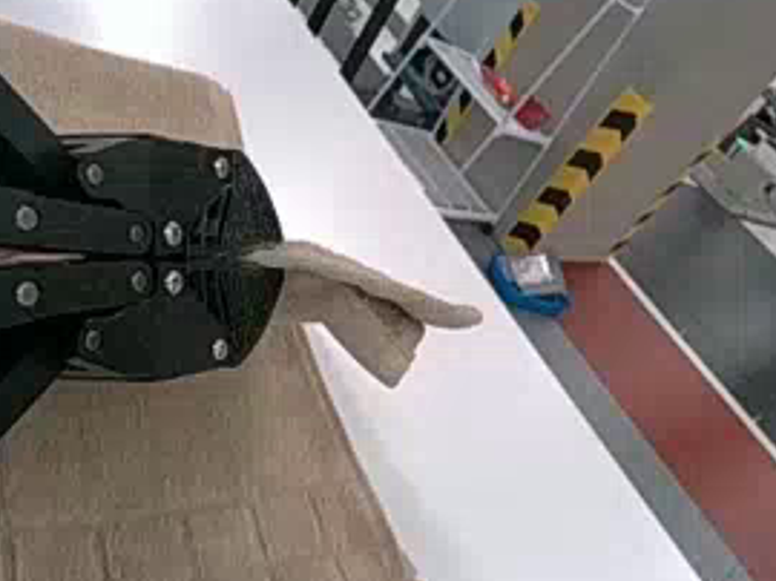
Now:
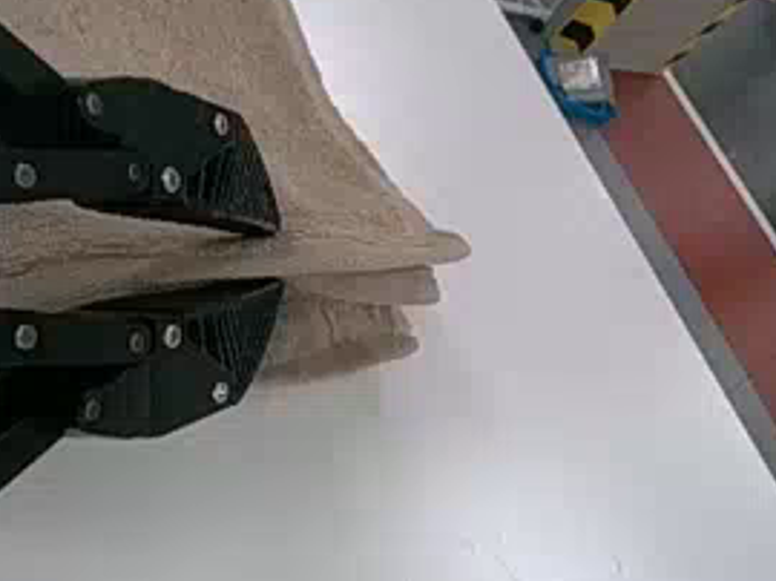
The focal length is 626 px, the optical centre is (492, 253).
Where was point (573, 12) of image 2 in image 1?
[519, 215]
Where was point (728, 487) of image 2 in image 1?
out of view
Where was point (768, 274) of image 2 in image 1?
[739, 447]
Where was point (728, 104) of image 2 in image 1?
[671, 283]
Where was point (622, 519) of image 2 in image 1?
out of view
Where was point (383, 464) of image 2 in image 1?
out of view
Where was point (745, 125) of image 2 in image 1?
[691, 300]
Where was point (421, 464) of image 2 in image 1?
out of view
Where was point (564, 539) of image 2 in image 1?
out of view
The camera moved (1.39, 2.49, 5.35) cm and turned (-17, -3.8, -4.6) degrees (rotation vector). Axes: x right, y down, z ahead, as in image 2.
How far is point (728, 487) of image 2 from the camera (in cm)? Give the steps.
In image 1: out of view, so can't triangulate
Depth by eye ~ 36.5 cm
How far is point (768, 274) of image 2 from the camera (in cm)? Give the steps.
In image 1: (739, 447)
Lens distortion: small
Without the rotation = (739, 447) rotated by (17, 3.8, 4.6) degrees = (766, 278)
Shift in y = 278 - 274 = 4 px, too small to triangulate
Depth by eye ~ 262.4 cm
